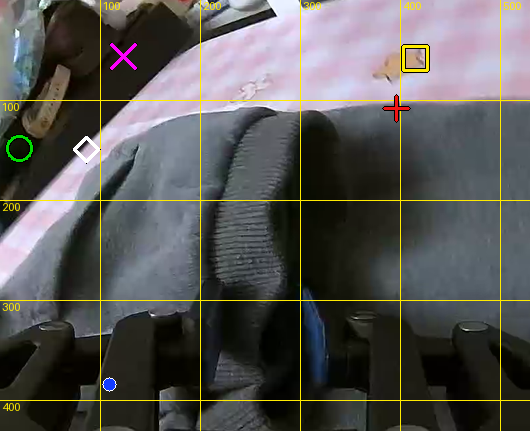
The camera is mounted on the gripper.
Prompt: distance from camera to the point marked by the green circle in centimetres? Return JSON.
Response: {"result_cm": 57.9}

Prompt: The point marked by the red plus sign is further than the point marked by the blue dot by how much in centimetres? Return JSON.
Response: {"result_cm": 12.2}

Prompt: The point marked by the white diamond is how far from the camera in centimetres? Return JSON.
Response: {"result_cm": 53.6}

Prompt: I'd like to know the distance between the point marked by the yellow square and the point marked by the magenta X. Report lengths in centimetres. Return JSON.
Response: {"result_cm": 42.0}

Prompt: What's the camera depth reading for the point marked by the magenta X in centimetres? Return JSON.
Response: {"result_cm": 59.1}

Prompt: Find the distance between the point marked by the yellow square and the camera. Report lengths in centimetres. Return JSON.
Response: {"result_cm": 28.9}

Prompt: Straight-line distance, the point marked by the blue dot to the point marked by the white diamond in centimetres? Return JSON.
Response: {"result_cm": 50.8}

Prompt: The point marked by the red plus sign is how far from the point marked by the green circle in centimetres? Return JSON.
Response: {"result_cm": 53.4}

